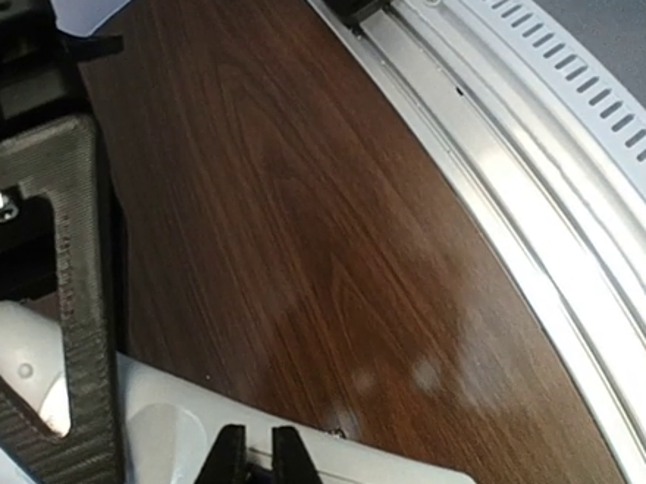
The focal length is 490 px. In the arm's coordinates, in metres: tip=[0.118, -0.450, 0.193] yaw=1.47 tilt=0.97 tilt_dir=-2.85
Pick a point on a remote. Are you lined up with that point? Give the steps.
Remote: at (157, 458)
Going straight down, the gripper lands at: (270, 444)
Offset right in the picture ≈ -0.018 m
Offset up in the picture ≈ -0.004 m
Picture right, in the arm's axes = (cos(yaw), sin(yaw)) = (cos(1.47), sin(1.47)) = (0.101, 0.995)
Picture up, in the arm's axes = (-sin(yaw), cos(yaw)) = (-0.995, 0.101)
Move = offset right × picture right + offset up × picture up = -0.018 × (0.101, 0.995) + (-0.004) × (-0.995, 0.101) = (0.002, -0.018) m
New position = tip + move = (0.118, -0.450) + (0.002, -0.018) = (0.120, -0.468) m
Distance to move = √(0.002² + (-0.018)²) = 0.018 m
Lined up (within 0.02 m)? 0.018 < 0.02, so yes
